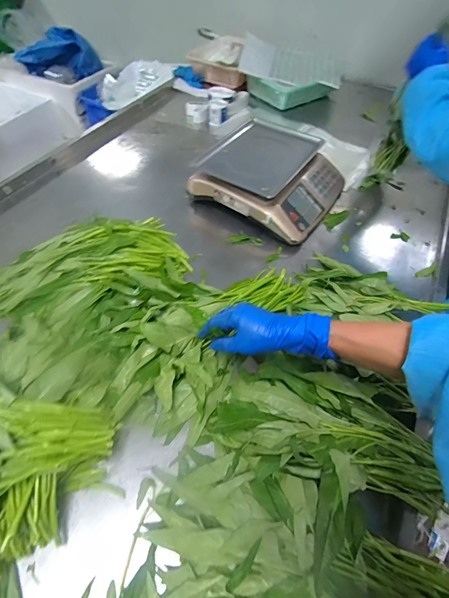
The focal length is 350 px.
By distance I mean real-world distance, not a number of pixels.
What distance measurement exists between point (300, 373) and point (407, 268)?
0.47 meters

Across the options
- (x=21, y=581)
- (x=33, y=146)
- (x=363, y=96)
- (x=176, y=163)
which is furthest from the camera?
(x=33, y=146)

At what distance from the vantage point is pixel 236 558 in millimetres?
422

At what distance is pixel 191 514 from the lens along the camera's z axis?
497mm

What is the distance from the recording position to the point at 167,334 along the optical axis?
57.2 centimetres

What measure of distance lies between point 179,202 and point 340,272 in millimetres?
477

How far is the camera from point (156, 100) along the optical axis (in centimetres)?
128.4

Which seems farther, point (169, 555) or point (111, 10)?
point (111, 10)

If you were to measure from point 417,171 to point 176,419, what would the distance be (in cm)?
98.5

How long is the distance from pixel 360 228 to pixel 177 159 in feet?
1.95

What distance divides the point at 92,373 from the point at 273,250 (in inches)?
20.68

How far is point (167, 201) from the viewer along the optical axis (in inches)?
37.99

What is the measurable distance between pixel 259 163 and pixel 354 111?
2.493 feet

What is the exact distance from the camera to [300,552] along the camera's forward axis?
0.41 meters

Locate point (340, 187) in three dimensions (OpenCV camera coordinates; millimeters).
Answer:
(330, -317, 986)

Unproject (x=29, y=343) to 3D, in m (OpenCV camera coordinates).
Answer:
(-0.316, 0.073, 0.565)

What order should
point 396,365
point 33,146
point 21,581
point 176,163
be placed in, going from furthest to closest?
point 33,146 > point 176,163 > point 21,581 > point 396,365

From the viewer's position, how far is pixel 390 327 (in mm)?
414

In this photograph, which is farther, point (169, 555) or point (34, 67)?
point (34, 67)

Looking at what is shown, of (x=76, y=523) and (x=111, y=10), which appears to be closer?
(x=76, y=523)

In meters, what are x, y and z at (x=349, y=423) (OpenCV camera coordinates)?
(0.185, 0.185, 0.514)

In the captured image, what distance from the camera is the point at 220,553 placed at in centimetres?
43.2

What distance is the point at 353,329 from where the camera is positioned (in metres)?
0.42
